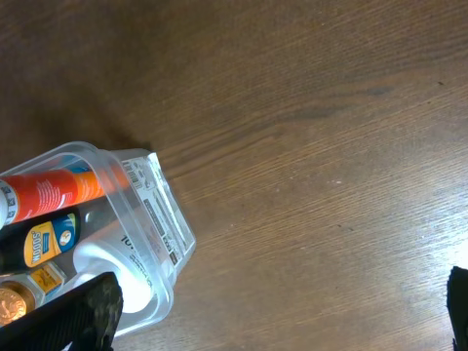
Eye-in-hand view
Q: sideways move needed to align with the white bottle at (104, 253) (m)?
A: Left 0.112 metres
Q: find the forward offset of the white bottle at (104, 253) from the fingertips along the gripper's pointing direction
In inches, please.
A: 3.8 inches
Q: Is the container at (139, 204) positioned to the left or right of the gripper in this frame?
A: Left
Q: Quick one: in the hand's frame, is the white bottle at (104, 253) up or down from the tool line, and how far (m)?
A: Down 0.064 metres
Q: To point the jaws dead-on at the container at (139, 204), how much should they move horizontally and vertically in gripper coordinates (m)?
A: Left 0.094 metres; down 0.041 metres
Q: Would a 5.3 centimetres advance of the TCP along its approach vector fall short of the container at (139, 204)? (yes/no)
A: Yes
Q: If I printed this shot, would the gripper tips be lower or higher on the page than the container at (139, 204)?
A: Lower
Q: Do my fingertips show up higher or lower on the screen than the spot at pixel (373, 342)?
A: Higher
